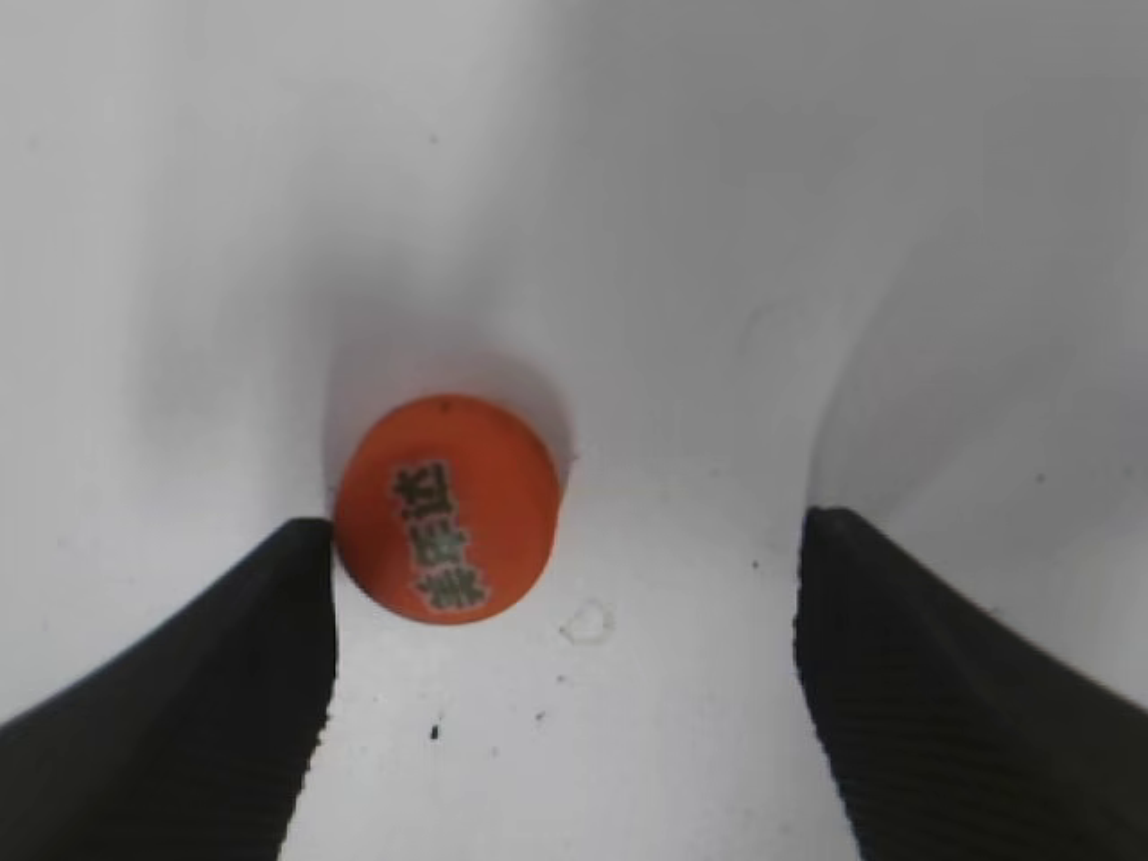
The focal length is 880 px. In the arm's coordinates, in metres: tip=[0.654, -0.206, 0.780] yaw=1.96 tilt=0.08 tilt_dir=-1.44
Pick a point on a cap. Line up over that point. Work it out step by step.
Cap: at (445, 508)
Going straight down, the gripper lands at: (571, 563)
Offset right in the picture ≈ -0.014 m
Offset up in the picture ≈ 0.016 m
Picture right, in the arm's axes = (cos(yaw), sin(yaw)) = (cos(1.96), sin(1.96)) = (-0.379, 0.925)
Picture up, in the arm's axes = (-sin(yaw), cos(yaw)) = (-0.925, -0.379)
Move = offset right * picture right + offset up * picture up = -0.014 * (-0.379, 0.925) + 0.016 * (-0.925, -0.379) = (-0.009, -0.019) m
Goal = tip + move = (0.654, -0.206) + (-0.009, -0.019) = (0.645, -0.225) m
Length of the move = sqrt((-0.009)^2 + (-0.019)^2) = 0.021 m
Lined up before the move (within 0.02 m)? 0.021 >= 0.02, so no
